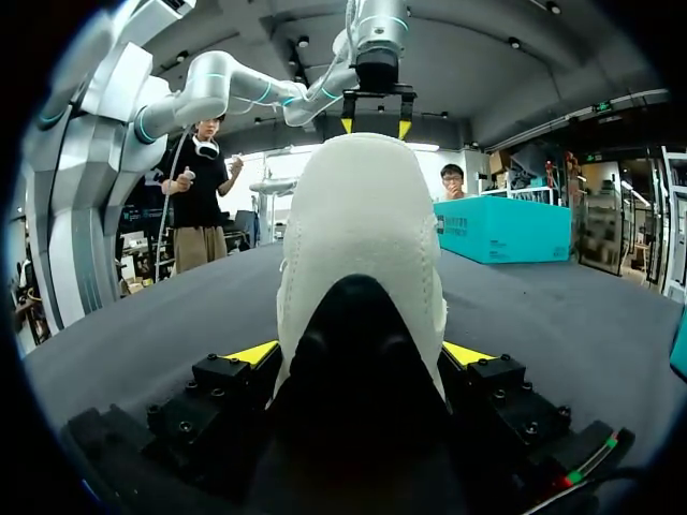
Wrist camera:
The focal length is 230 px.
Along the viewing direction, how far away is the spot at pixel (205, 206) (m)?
1.11 meters
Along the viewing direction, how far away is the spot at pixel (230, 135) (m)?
4.34 meters
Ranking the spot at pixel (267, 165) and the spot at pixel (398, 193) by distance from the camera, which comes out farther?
the spot at pixel (267, 165)
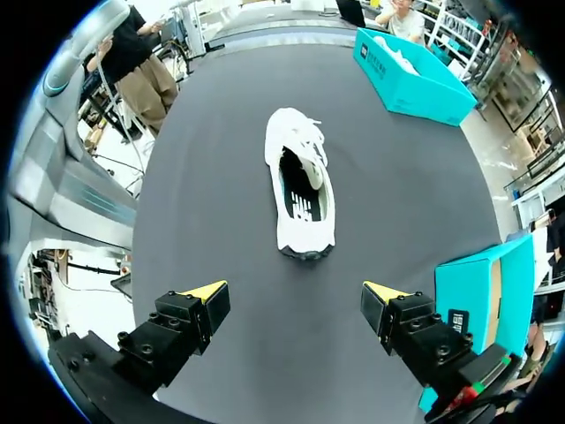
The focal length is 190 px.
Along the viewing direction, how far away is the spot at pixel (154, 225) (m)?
0.32 meters
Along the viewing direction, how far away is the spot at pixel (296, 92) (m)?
0.42 meters
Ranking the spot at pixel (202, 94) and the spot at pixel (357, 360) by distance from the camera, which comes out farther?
the spot at pixel (202, 94)
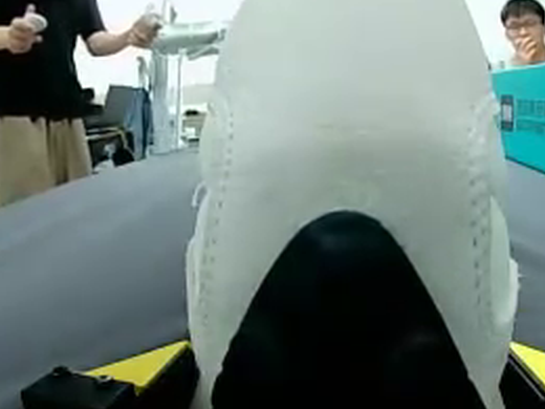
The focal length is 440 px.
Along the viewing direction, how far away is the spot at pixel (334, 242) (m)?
0.07 meters
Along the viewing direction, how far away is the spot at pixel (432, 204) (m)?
0.07 meters
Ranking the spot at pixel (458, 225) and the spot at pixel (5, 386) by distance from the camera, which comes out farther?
the spot at pixel (5, 386)
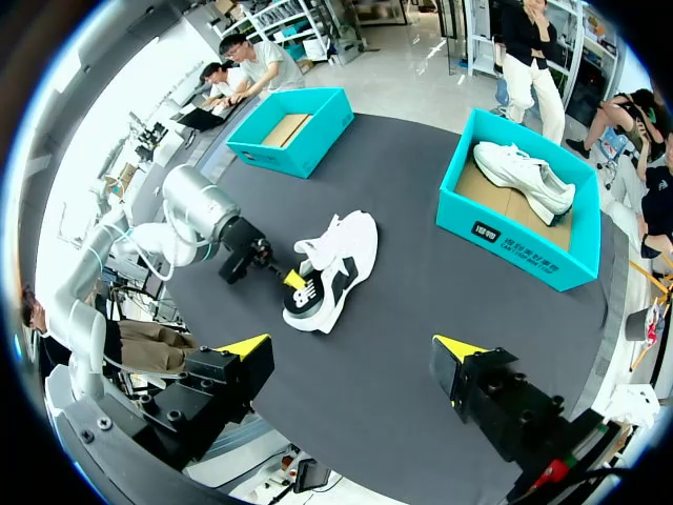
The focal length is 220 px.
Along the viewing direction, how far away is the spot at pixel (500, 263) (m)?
0.41 meters
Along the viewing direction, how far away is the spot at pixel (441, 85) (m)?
1.67 meters
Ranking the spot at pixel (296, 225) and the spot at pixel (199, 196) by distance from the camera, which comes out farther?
the spot at pixel (296, 225)
